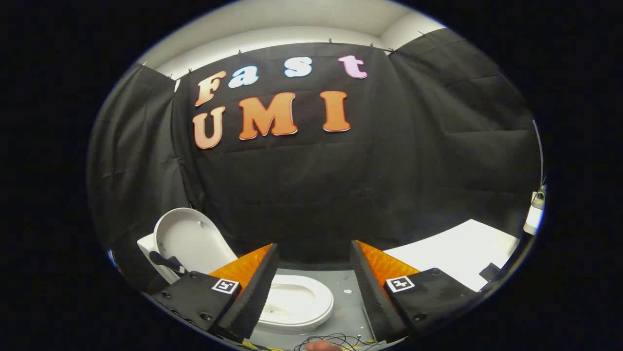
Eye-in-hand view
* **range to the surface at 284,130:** 39.5 in
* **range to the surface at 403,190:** 41.2 in
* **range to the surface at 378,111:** 38.0 in
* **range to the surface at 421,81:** 32.3 in
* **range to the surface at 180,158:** 41.5 in
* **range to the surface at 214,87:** 37.2 in
